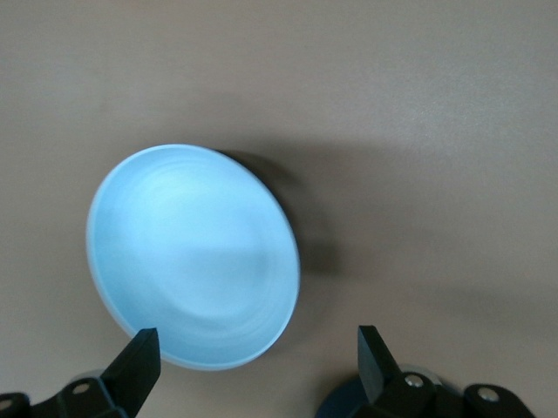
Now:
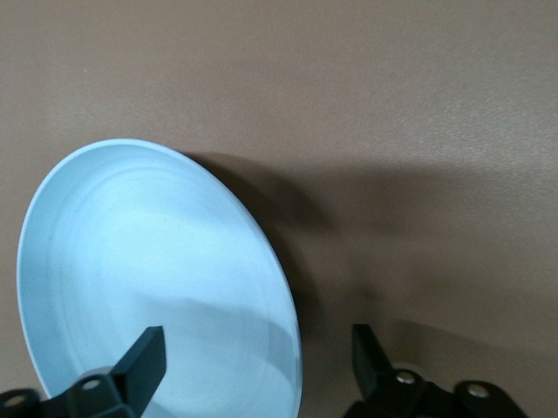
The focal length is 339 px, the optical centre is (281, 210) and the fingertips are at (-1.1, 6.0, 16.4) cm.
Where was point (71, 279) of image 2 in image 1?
[129, 234]
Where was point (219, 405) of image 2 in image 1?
[239, 311]
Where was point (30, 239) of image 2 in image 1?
[101, 210]
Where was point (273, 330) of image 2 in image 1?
[279, 262]
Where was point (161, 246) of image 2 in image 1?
[197, 211]
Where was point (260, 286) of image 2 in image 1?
[271, 235]
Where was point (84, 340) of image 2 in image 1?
[137, 274]
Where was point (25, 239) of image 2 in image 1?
[98, 210]
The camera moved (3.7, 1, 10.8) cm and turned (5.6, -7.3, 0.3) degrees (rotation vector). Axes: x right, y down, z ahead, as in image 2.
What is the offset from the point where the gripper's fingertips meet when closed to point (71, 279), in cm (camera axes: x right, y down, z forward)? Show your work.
Match in image 1: (129, 234)
Lens distortion: small
Corrected for the turn = (129, 234) rotated by (-5.6, 7.3, -0.3) degrees = (177, 266)
Parallax in x = 177 - 71 = 106 px
Pixels from centre = 177 - 281 = -104 px
Depth = (focal length * move right - pixels from centre * move ahead) / parallax = (339 * 3.7 - (-104) * 10.8) / 106 = (1254.3 - (-1123.2)) / 106 = 2377.5 / 106 = 22.4 cm
Right of the camera = (x - centre x) * depth / focal length = (71 - 281) * 22.4 / 339 = -13.9 cm
Down from the camera = (y - centre y) * depth / focal length = (279 - 210) * 22.4 / 339 = 4.6 cm
From the fingertips = (right, down, depth) - fingertips = (-13.9, 4.6, 22.4) - (-1.1, 6.0, 16.4) = (-12.8, -1.4, 6.0) cm
Between the fingers? no
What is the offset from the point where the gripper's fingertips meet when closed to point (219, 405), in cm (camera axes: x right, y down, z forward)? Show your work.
Match in image 1: (239, 311)
Lens distortion: small
Corrected for the turn = (239, 311) rotated by (-5.6, 7.3, -0.3) degrees = (282, 347)
Parallax in x = 282 - 219 = 63 px
Pixels from centre = 282 - 281 = 1 px
Depth = (focal length * move right - pixels from centre * move ahead) / parallax = (339 * 3.7 - 1 * 10.8) / 63 = (1254.3 - 10.8) / 63 = 1243.5 / 63 = 19.7 cm
Right of the camera: about -3.6 cm
Down from the camera: about 11.5 cm
From the fingertips = (right, down, depth) - fingertips = (-3.6, 11.5, 19.7) - (-1.1, 6.0, 16.4) = (-2.5, 5.5, 3.3) cm
Between the fingers? no
